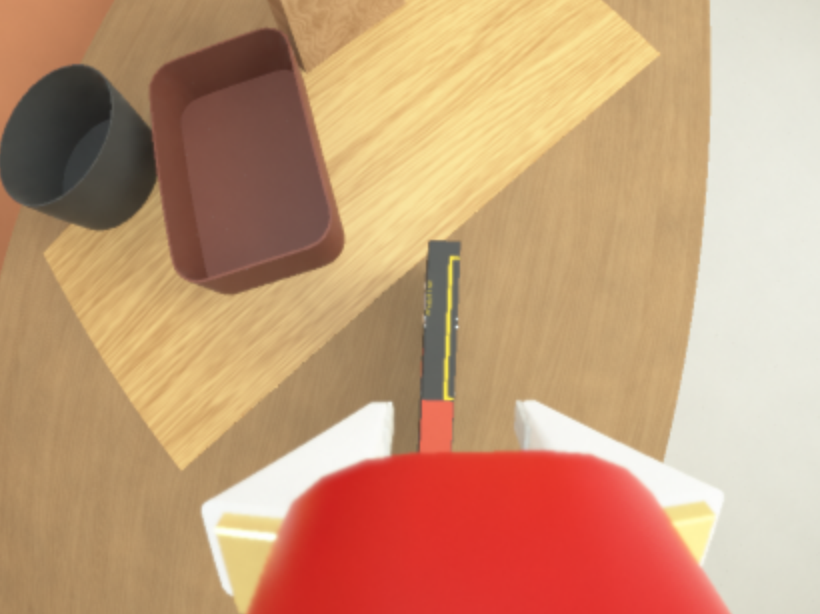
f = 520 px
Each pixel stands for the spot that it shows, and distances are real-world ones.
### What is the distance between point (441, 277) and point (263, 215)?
202 mm

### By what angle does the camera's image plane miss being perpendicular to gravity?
6 deg

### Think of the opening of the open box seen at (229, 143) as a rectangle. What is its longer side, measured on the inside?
207 mm

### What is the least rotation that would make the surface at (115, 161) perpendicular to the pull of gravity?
88 deg

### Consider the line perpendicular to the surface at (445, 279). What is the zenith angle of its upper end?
0 deg

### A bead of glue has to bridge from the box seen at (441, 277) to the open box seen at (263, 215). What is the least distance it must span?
75 mm

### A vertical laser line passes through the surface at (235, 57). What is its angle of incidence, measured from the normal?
90 deg

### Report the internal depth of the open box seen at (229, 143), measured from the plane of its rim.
72 mm

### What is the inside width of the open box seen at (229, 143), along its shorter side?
132 mm

